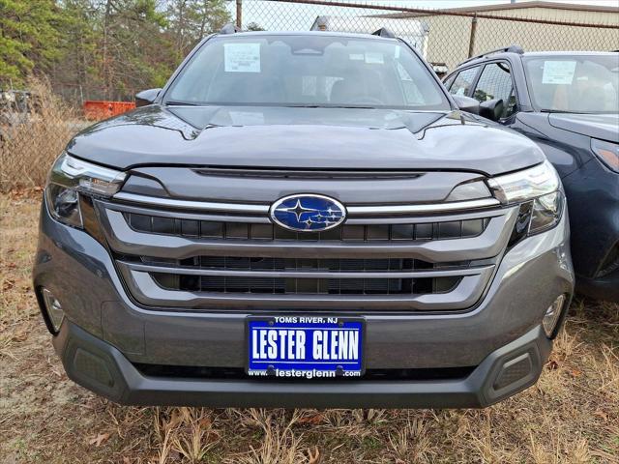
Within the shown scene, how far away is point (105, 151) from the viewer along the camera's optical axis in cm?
163

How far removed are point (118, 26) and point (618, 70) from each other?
29.3 m

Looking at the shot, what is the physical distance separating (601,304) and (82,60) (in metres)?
30.0

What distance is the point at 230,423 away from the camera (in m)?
2.04

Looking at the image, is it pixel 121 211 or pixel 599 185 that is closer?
pixel 121 211

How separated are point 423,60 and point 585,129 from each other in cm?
97

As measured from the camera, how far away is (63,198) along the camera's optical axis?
5.43 ft

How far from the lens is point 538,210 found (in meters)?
1.66

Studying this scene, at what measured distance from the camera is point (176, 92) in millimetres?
2602

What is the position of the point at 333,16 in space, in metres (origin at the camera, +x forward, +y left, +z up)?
(8.01, -0.37, 3.40)

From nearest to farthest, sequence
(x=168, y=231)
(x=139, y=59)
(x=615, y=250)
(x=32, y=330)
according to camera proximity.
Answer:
(x=168, y=231)
(x=615, y=250)
(x=32, y=330)
(x=139, y=59)

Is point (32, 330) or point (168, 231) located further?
point (32, 330)

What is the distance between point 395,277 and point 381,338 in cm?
18

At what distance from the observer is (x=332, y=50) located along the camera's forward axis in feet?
9.55

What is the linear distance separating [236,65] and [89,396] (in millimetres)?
1797

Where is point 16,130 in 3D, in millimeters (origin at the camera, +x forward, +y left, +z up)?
(6148, 3553, 1227)

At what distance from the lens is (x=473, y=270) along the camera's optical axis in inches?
60.1

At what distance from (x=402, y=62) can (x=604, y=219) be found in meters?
1.36

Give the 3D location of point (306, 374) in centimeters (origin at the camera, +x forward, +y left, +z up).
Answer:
(152, 1, -43)

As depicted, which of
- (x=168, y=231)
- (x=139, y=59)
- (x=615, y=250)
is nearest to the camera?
(x=168, y=231)

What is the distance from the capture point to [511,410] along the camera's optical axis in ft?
7.13

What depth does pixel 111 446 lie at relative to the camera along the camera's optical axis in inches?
75.2

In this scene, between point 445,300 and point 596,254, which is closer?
point 445,300
